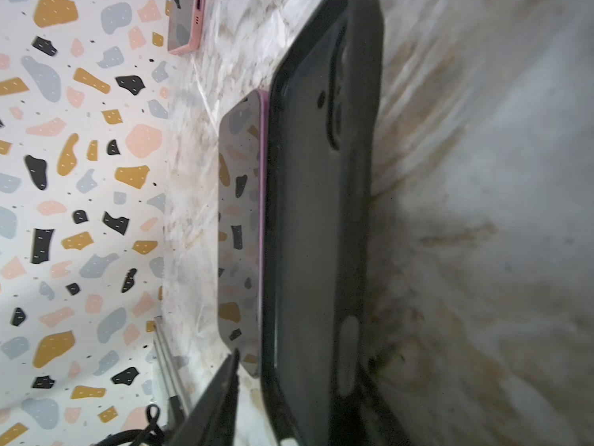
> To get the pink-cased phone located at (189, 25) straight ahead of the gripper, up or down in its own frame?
It's up in the gripper's frame.
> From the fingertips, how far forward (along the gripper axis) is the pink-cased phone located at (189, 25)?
Around 28.2 centimetres forward.
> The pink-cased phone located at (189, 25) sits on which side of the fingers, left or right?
Left, as far as I can tell.
